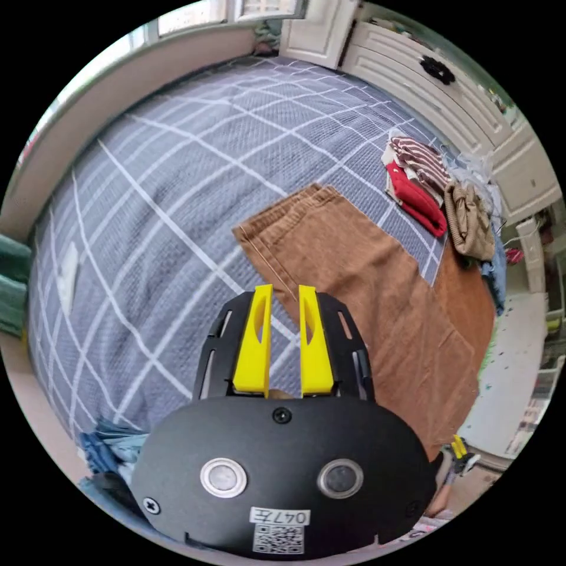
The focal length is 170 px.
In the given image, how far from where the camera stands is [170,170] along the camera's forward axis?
42.8 cm

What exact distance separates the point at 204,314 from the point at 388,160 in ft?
3.120

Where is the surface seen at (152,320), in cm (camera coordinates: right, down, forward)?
(-36.7, 9.0, 36.8)

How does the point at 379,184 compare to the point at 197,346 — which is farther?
the point at 379,184

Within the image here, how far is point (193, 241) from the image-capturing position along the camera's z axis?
1.360 ft

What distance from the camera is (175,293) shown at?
1.272 ft

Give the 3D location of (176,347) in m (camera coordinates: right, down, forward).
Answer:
(-0.288, 0.158, 0.371)

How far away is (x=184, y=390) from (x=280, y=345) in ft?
0.997

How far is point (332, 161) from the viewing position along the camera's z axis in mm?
543

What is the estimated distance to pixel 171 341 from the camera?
370 mm

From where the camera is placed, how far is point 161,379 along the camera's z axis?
0.348 meters

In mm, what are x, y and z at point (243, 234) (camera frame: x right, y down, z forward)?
(-113, -146, 432)

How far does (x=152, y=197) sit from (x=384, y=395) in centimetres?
101.5

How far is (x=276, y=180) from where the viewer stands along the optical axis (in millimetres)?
495

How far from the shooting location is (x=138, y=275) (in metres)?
0.374

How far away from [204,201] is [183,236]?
4.96 inches

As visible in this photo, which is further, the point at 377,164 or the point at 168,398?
the point at 377,164

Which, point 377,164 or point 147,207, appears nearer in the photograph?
point 147,207

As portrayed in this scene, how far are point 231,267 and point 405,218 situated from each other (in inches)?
27.14

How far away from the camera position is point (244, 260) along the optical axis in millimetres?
428

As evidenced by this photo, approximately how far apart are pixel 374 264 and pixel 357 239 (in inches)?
3.70
